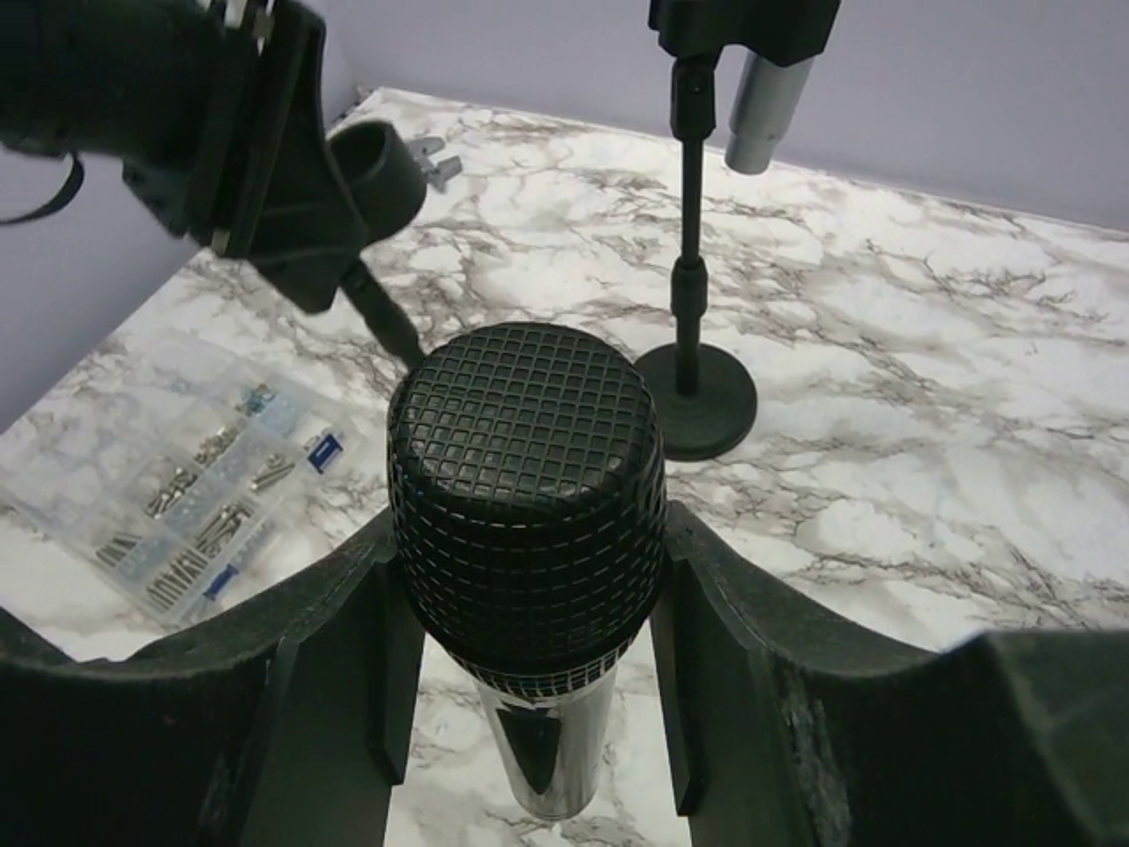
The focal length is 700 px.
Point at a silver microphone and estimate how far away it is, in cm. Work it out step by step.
Location: (766, 101)
Endpoints: (743, 171), (778, 66)
Apparent size = √((778 − 743)² + (171 − 66)²) = 111 px
Real size ≈ 5.7 cm
Distance = focal length × real size ÷ apparent size = 700 × 5.7 ÷ 111 = 35.9 cm
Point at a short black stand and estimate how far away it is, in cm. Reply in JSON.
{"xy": [702, 389], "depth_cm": 54.3}
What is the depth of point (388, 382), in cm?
61.2
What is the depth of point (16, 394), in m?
0.674
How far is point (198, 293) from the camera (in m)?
0.711
